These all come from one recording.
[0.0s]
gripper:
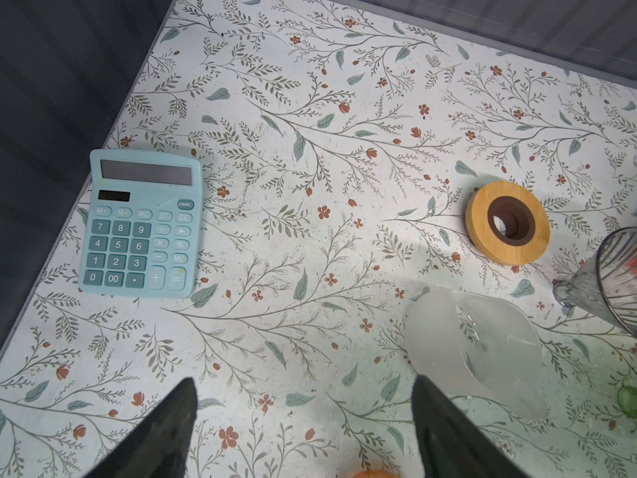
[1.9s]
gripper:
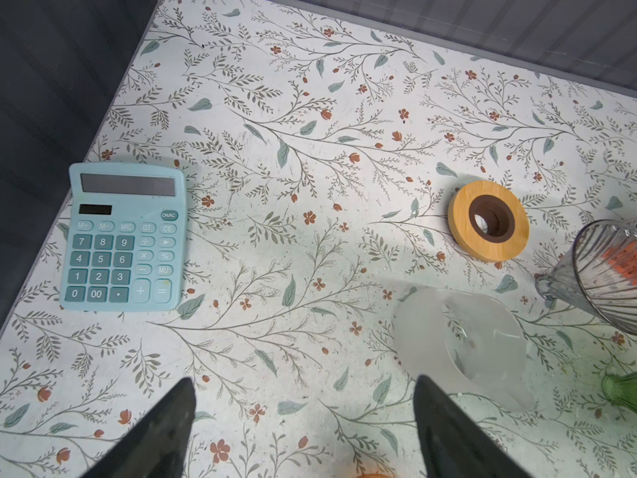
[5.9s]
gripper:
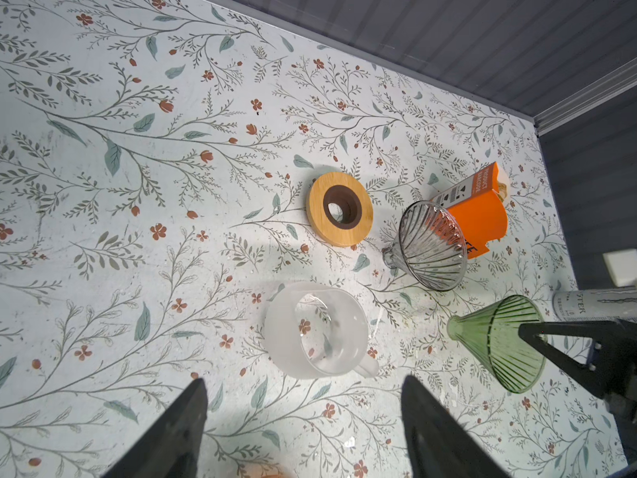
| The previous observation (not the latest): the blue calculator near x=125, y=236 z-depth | 27.6 centimetres |
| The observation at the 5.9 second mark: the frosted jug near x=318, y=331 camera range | 34.1 centimetres |
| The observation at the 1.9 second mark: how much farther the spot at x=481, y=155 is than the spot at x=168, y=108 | 5.6 centimetres |
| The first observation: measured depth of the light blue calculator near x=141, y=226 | 28.1 centimetres |
